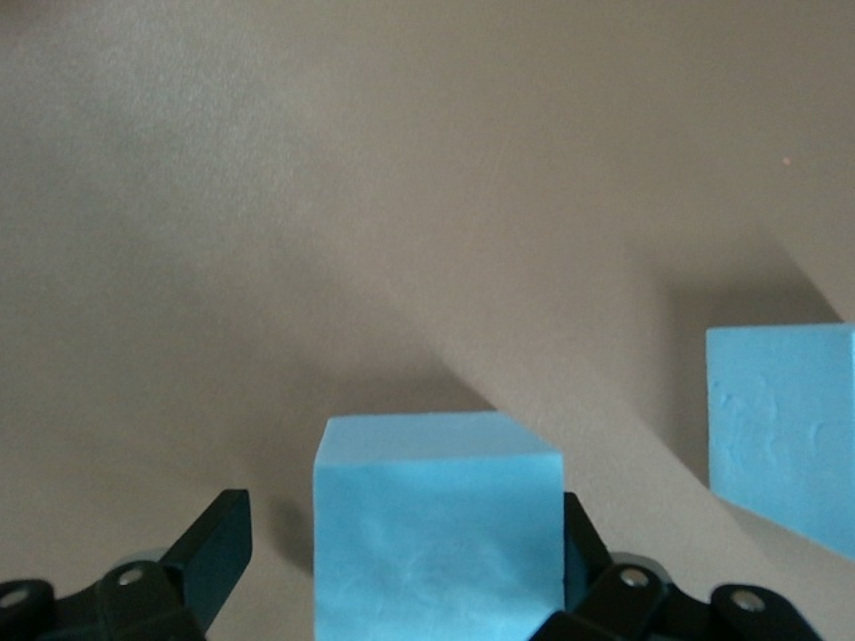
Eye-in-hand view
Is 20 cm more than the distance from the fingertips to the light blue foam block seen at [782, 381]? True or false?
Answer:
True
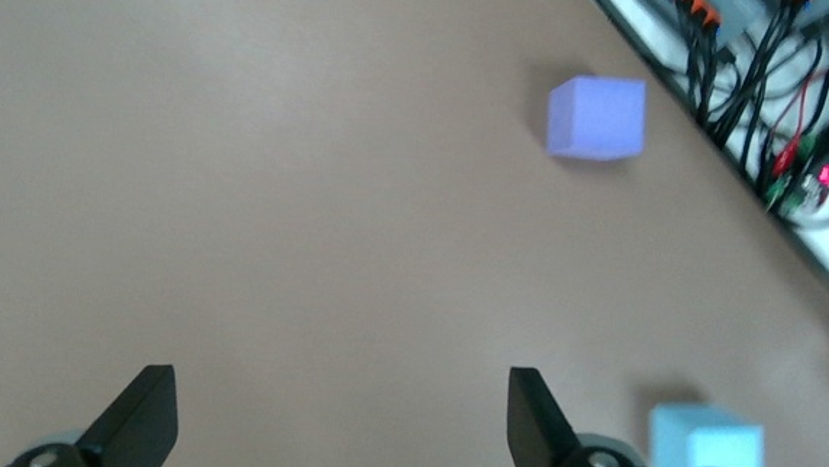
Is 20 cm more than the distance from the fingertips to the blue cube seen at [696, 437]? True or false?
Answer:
False
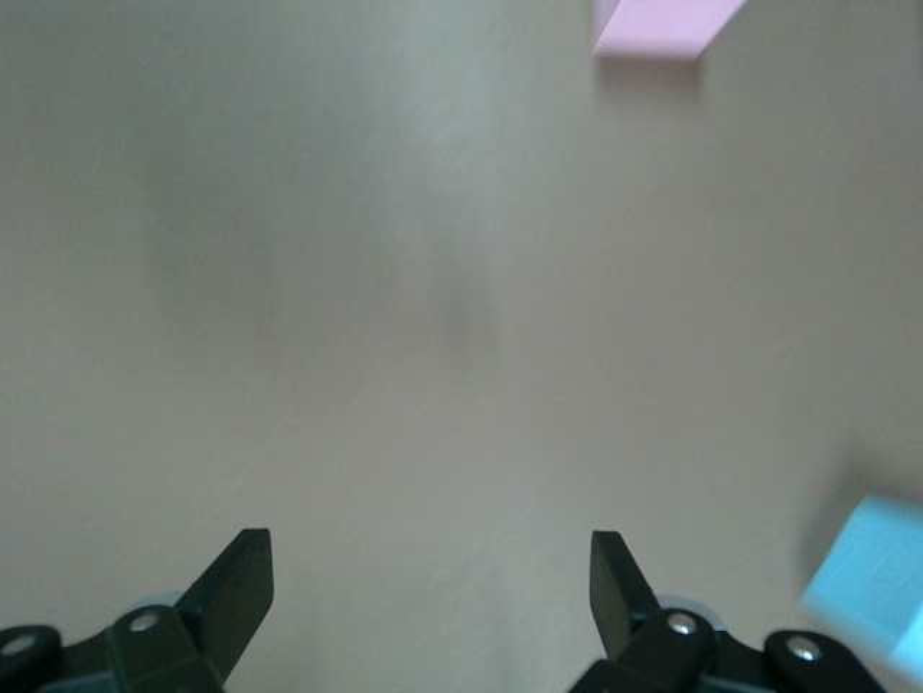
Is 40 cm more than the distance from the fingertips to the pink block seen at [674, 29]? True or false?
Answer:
True
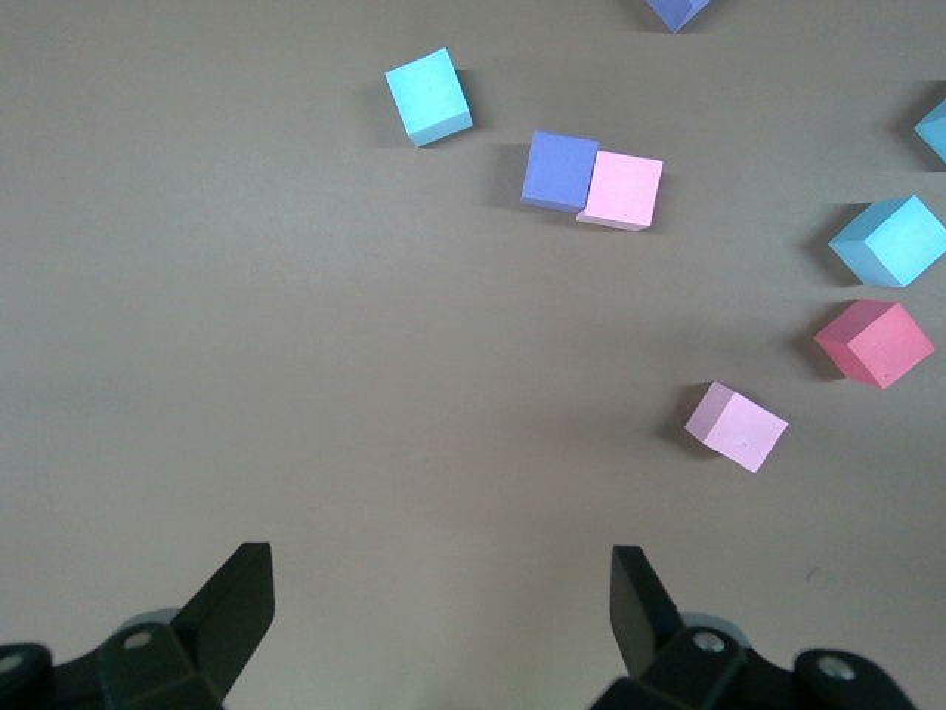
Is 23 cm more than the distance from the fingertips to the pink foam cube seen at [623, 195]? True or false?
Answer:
False
